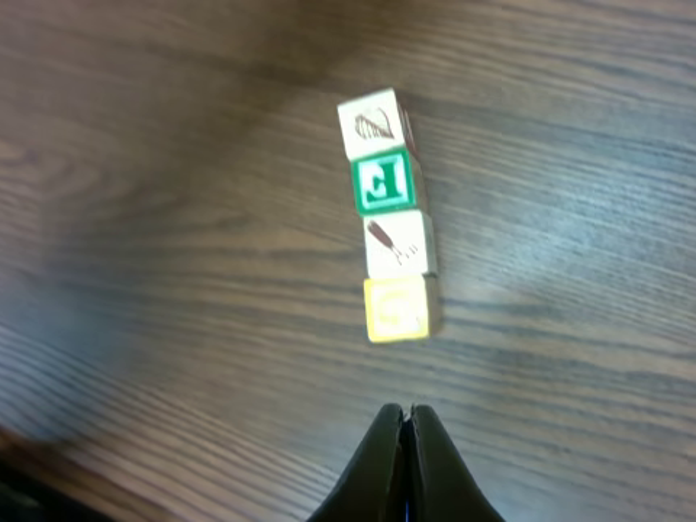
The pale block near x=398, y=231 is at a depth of 22.5 cm.
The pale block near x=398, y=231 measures 3.3 cm across.
